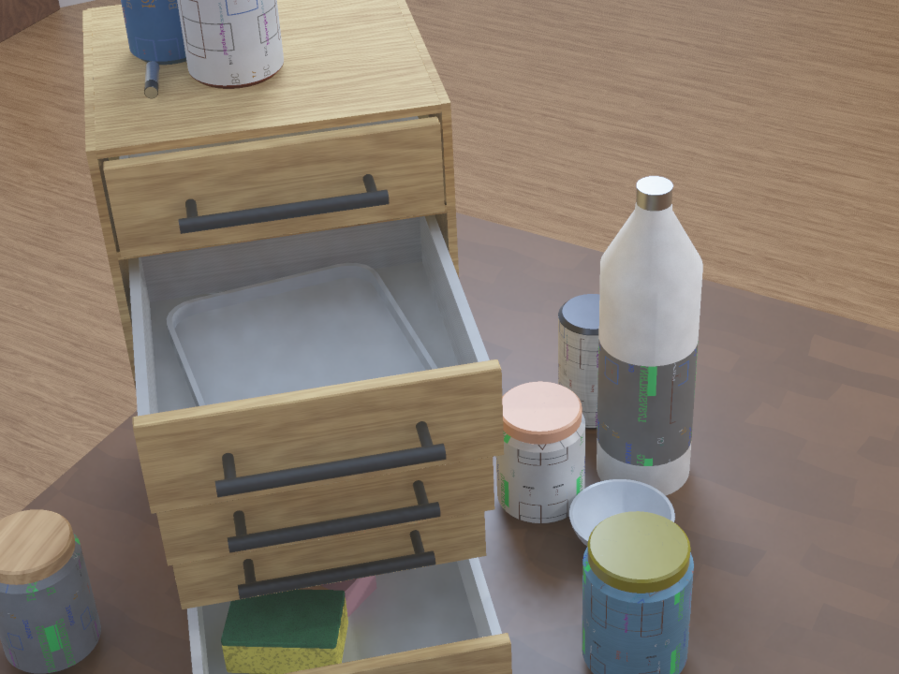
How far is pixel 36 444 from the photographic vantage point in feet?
9.18

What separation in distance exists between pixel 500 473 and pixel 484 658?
0.808ft

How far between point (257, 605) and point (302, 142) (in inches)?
15.68

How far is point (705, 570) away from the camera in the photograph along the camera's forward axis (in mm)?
1339

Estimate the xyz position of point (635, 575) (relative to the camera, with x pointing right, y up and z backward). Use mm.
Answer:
(142, -182, -1163)

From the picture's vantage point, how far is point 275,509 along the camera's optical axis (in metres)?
1.10

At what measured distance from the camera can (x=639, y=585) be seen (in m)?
1.16

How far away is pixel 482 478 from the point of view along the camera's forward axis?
3.693ft

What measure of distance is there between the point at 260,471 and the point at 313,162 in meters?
0.24

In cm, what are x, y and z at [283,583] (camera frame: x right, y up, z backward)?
(-12.6, -18.7, -115.6)

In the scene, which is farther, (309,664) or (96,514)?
(96,514)

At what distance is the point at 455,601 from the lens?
1308 mm

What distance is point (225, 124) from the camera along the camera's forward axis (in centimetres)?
111.2

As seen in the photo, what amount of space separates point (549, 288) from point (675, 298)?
1.388 ft

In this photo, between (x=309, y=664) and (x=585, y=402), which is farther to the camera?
(x=585, y=402)

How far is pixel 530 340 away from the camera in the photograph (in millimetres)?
1625

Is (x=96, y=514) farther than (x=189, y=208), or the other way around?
(x=96, y=514)
